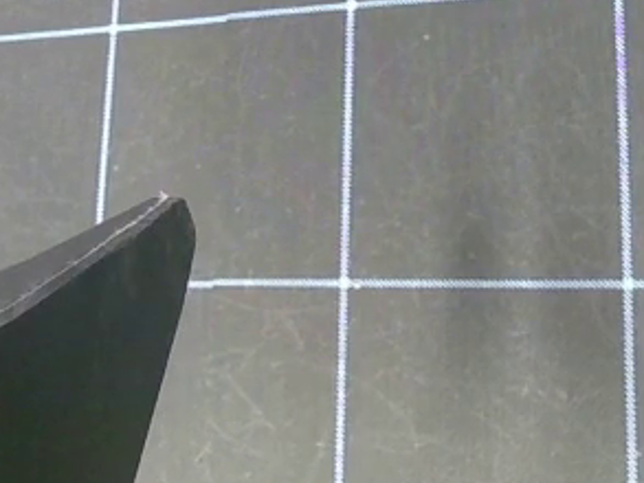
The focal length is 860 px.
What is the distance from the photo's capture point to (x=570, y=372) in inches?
11.65

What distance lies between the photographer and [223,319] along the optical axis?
1.144 ft

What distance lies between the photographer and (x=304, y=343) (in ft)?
1.099

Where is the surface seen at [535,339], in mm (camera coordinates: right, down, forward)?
(75, 34, 301)

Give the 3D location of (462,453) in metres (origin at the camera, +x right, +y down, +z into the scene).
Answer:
(0.050, 0.074, 0.310)

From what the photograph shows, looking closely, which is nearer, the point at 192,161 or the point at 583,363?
the point at 583,363

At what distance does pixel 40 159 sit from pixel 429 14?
0.180 metres

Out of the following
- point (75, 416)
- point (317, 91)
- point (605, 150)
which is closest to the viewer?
point (75, 416)

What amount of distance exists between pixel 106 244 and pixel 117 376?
0.018 m

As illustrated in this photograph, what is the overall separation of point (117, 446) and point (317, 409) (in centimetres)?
20.7

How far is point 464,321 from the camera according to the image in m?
0.311

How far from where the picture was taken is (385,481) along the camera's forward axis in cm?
32.0

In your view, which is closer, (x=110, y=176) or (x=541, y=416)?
(x=541, y=416)

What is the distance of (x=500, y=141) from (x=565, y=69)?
0.118 feet

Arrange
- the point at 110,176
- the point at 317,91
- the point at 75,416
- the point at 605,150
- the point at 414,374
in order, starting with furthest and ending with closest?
the point at 110,176 > the point at 317,91 > the point at 414,374 > the point at 605,150 > the point at 75,416

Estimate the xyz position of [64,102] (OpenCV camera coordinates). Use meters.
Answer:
(-0.110, -0.061, 0.384)

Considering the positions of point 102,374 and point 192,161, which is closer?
point 102,374

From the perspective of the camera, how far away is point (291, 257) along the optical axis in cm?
33.9

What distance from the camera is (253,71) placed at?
0.350 metres

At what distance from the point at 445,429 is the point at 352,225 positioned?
81 mm

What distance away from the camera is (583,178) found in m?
0.296

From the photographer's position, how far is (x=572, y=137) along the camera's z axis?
0.299m

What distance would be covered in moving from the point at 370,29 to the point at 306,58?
0.028m
